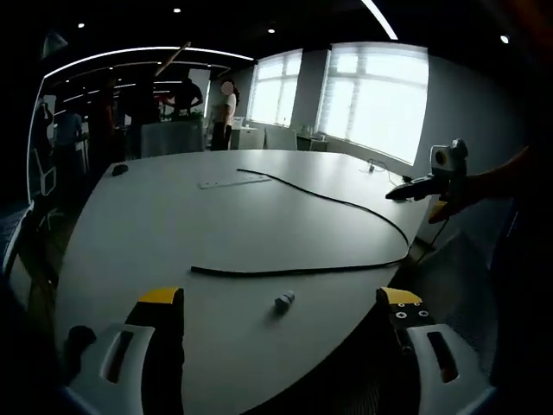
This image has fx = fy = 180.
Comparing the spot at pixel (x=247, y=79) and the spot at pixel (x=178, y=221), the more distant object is the spot at pixel (x=247, y=79).
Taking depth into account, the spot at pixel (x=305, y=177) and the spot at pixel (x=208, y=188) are 46.4 centimeters apart.
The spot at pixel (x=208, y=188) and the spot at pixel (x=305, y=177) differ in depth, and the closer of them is the spot at pixel (x=208, y=188).
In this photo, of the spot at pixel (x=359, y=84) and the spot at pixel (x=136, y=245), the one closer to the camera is the spot at pixel (x=136, y=245).
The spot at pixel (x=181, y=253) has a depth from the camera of 30.6 centimeters.
